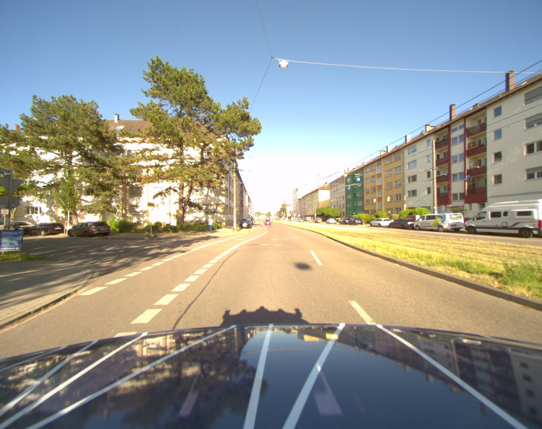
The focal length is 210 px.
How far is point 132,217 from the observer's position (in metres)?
35.8

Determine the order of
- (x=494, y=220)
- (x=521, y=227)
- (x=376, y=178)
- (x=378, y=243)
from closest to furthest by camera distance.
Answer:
1. (x=378, y=243)
2. (x=521, y=227)
3. (x=494, y=220)
4. (x=376, y=178)

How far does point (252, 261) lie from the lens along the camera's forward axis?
8.10 metres

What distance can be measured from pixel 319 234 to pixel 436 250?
10.2m

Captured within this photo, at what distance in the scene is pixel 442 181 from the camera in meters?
33.5

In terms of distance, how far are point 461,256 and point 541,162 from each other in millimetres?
25611

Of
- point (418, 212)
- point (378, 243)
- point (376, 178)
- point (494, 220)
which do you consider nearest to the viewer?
point (378, 243)

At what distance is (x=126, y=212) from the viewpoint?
35628 millimetres

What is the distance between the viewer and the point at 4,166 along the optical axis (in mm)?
25375

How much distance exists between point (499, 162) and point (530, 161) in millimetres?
2975

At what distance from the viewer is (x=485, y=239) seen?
52.5ft

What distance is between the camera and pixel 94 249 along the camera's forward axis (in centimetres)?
1245

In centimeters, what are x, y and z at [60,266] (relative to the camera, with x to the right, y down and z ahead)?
(-845, 210, 843)

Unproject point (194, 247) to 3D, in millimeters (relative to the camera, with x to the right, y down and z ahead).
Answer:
(-4688, 1999, 12754)

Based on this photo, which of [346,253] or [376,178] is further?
[376,178]

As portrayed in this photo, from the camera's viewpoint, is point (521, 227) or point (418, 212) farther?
point (418, 212)

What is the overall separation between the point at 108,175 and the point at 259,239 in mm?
25116

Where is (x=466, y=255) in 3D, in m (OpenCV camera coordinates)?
(7.75, 1.62, 8.29)

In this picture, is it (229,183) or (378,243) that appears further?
(229,183)

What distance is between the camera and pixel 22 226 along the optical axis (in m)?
25.2

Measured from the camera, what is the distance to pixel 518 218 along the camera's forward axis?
627 inches

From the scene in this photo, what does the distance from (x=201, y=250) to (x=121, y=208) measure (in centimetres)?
3271

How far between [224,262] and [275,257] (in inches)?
95.6
